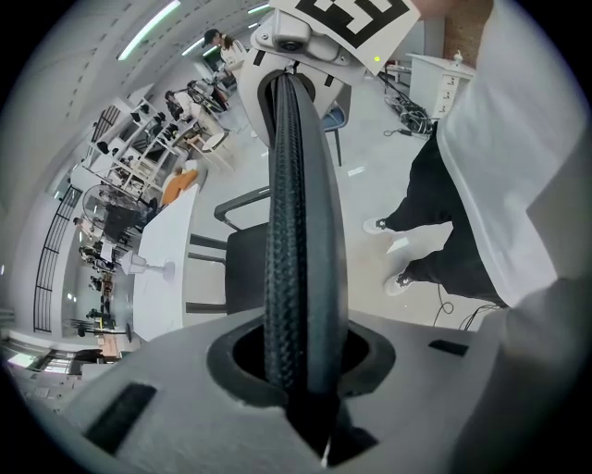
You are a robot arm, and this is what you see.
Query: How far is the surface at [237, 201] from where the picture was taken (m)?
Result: 0.596 m from the camera.
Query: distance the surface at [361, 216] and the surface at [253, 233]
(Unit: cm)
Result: approx 79.9 cm
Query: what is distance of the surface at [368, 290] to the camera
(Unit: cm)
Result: Roughly 83.8 cm from the viewpoint.
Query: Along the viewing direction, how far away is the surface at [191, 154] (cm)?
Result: About 262.5 cm.
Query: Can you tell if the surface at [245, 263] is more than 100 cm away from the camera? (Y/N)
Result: N
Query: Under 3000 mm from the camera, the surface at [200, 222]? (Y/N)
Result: Y
